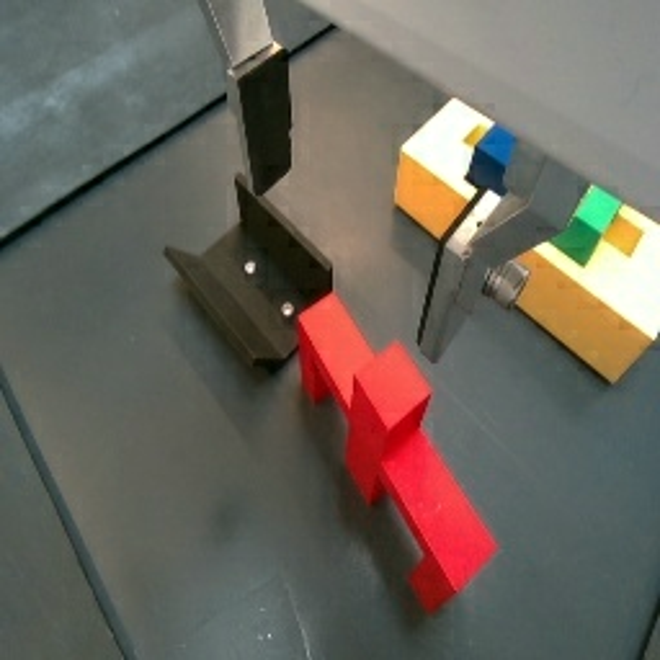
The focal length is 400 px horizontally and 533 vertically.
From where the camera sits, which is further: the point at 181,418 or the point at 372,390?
the point at 181,418

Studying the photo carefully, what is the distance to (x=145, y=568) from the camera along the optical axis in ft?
0.885

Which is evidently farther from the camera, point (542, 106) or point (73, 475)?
point (73, 475)

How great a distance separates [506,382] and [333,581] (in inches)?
7.22

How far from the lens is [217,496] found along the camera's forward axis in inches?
11.46

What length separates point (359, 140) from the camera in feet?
1.524

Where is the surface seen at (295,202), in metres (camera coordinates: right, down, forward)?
(-0.029, -0.100, 0.420)

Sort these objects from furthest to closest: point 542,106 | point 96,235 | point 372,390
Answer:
point 96,235 → point 372,390 → point 542,106

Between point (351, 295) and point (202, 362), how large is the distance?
13.9 cm

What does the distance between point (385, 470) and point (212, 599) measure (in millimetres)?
133

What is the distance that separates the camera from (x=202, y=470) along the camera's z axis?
11.78 inches

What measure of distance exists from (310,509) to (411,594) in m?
0.079

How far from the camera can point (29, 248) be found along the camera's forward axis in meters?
0.392

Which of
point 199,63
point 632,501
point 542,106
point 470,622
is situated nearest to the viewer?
point 542,106

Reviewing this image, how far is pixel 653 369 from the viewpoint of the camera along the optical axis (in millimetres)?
337

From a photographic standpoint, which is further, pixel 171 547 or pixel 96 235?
pixel 96 235

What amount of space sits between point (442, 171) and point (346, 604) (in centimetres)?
27.7

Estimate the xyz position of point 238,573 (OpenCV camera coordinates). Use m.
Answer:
(-0.057, 0.123, 0.269)

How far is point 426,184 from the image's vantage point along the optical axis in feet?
1.222

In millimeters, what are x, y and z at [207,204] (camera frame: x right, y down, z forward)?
(-120, -98, 419)

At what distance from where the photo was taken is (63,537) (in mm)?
269

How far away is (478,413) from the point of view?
31.9cm

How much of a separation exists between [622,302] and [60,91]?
1.755ft
